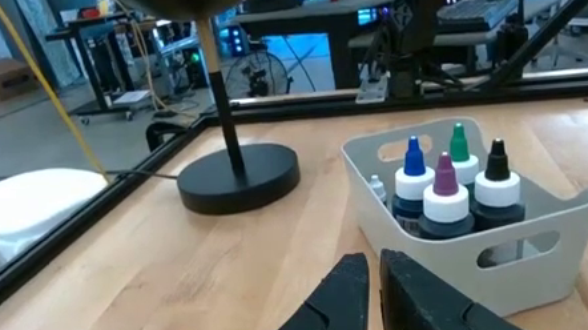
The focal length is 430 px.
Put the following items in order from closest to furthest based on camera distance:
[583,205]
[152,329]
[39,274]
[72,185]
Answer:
[583,205] → [152,329] → [39,274] → [72,185]

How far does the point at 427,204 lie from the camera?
0.257m

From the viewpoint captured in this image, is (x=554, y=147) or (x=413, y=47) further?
(x=413, y=47)

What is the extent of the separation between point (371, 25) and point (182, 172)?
722 mm

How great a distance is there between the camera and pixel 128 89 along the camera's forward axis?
4440mm

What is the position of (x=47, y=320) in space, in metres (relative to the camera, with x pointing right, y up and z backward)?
(-0.210, -0.132, -0.376)

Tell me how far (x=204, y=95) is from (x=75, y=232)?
13.175ft

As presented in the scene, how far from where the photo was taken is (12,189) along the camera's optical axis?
1.385m

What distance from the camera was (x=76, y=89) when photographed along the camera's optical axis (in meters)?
4.722

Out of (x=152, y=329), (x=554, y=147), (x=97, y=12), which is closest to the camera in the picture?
(x=152, y=329)

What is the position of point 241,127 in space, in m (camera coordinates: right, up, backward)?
(-0.094, 0.068, -0.799)

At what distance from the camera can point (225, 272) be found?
39.5cm

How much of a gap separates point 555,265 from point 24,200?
139.9 cm

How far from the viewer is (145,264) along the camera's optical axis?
432mm

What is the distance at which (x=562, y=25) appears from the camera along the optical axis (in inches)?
25.38

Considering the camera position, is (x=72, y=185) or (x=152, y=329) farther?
(x=72, y=185)

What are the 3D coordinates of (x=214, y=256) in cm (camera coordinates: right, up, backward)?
(-7.6, -8.9, -42.2)

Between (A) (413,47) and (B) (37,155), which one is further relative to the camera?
(B) (37,155)

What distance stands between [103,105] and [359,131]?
4009 mm

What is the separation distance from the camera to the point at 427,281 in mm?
82

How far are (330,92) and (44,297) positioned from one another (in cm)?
61.6

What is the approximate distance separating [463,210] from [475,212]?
22 mm

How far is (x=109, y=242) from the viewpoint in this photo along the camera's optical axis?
48.5 cm
